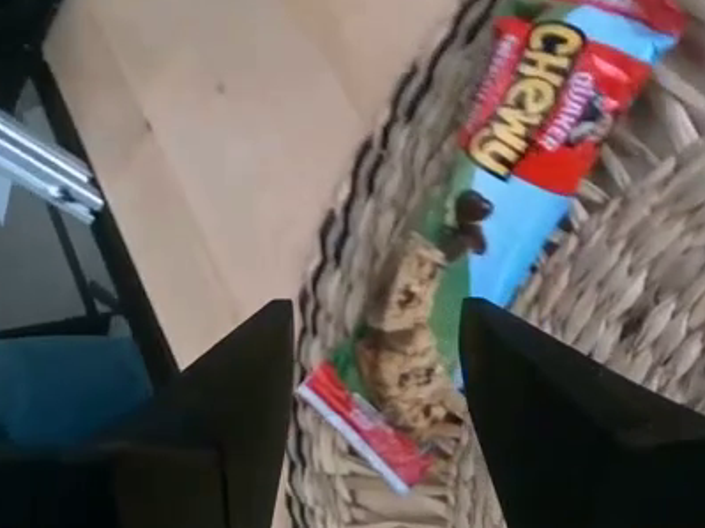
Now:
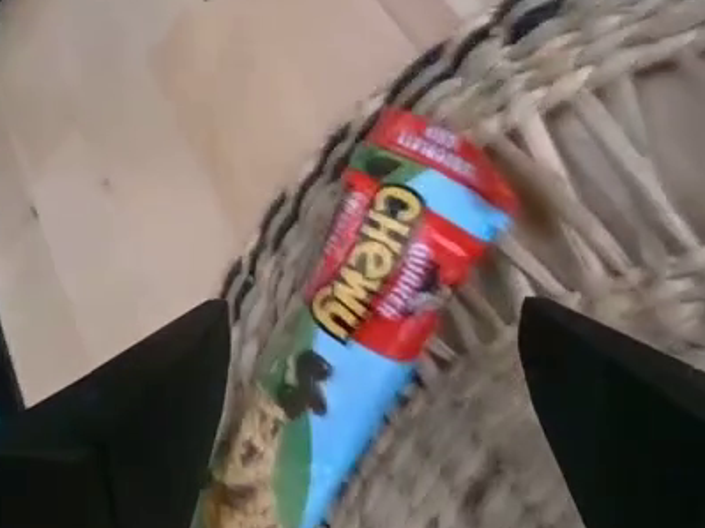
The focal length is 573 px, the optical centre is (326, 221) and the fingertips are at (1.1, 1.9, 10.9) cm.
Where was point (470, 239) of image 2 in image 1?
[635, 63]
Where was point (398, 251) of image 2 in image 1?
[558, 84]
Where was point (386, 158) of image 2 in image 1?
[534, 1]
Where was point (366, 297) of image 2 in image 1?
[526, 132]
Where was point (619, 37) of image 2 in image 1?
out of view
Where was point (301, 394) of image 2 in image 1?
[460, 235]
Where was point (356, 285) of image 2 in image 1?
[516, 122]
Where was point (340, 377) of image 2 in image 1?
[500, 213]
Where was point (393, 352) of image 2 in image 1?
[554, 185]
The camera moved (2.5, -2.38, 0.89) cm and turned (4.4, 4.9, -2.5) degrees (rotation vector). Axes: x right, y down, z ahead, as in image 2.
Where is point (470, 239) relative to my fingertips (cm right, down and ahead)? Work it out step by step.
In image 1: (635, 63)
Lens distortion: small
Without the rotation = (635, 63) rotated by (-4.4, -4.9, 2.5) degrees = (575, 127)
Shift in y = 127 − 239 = -112 px
Pixels from centre = 127 − 221 = -94 px
Depth = (focal length × move down − pixels from centre × move ahead) / shift = (573 × (-2.38) − (-94) × 0.89) / (-112) = (-1363.74 − (-83.66)) / (-112) = -1280.08 / (-112) = 11.4 cm
Right of the camera = (x − centre x) × depth / focal length = (470 − 326) × 11.4 / 573 = 2.9 cm
Down from the camera = (y − centre y) × depth / focal length = (239 − 221) × 11.4 / 573 = 0.4 cm
From the fingertips = (right, down, depth) − fingertips = (2.9, 0.4, 11.4) − (1.1, 1.9, 10.9) = (1.8, -1.5, 0.5) cm
Between the fingers? maybe
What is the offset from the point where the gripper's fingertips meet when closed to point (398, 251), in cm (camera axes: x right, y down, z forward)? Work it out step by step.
In image 1: (558, 84)
Lens distortion: small
Without the rotation = (558, 84) rotated by (-4.4, -4.9, 2.5) degrees = (504, 142)
Shift in y = 142 − 251 = -109 px
Pixels from centre = 142 − 221 = -79 px
Depth = (focal length × move down − pixels from centre × move ahead) / shift = (573 × (-2.38) − (-79) × 0.89) / (-109) = (-1363.74 − (-70.31)) / (-109) = -1293.43 / (-109) = 11.9 cm
Right of the camera = (x − centre x) × depth / focal length = (398 − 326) × 11.9 / 573 = 1.5 cm
Down from the camera = (y − centre y) × depth / focal length = (251 − 221) × 11.9 / 573 = 0.6 cm
From the fingertips = (right, down, depth) − fingertips = (1.5, 0.6, 11.9) − (1.1, 1.9, 10.9) = (0.4, -1.3, 1.0) cm
Between the fingers? maybe
